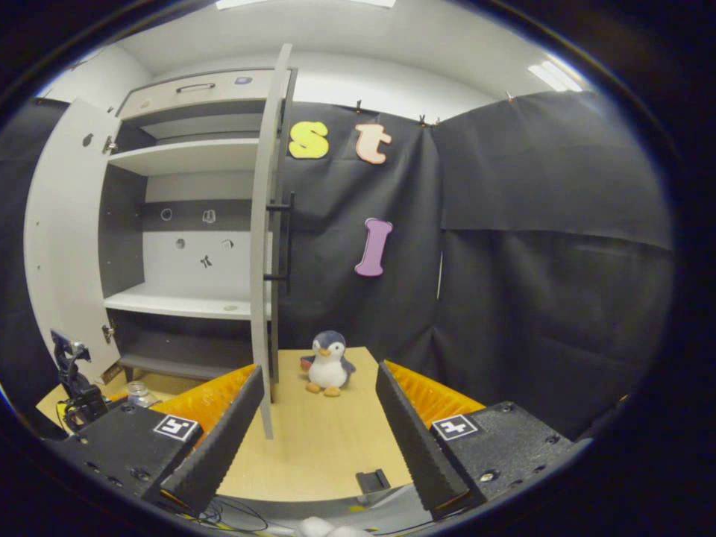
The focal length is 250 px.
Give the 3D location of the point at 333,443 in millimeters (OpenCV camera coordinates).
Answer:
(-39, 564, 505)

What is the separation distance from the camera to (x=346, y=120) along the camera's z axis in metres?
1.002

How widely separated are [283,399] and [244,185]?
2.710 ft

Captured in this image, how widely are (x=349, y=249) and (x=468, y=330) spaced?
729mm

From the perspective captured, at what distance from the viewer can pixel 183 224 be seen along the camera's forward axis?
0.617m

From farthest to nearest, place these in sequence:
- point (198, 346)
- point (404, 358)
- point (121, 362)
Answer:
point (404, 358)
point (198, 346)
point (121, 362)

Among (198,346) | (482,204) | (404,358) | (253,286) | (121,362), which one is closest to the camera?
(253,286)

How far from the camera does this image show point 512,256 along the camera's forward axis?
856mm

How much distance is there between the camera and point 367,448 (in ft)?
1.624

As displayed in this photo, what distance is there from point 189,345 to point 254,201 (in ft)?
2.222

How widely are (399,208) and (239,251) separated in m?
0.766

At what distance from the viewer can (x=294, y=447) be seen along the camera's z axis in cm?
46.2

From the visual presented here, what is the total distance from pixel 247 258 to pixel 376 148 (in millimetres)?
859

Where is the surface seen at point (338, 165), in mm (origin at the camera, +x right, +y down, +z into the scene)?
(-73, -543, 1012)

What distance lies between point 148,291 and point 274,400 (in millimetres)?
587

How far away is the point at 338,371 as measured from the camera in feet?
2.450

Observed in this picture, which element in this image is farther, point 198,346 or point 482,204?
point 482,204

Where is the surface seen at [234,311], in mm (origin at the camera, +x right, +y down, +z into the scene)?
(-289, 116, 502)

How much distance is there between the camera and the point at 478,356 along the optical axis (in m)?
0.977

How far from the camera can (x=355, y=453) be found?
0.473 meters

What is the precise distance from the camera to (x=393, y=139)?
106.3cm

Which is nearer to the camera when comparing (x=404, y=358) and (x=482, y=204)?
(x=482, y=204)
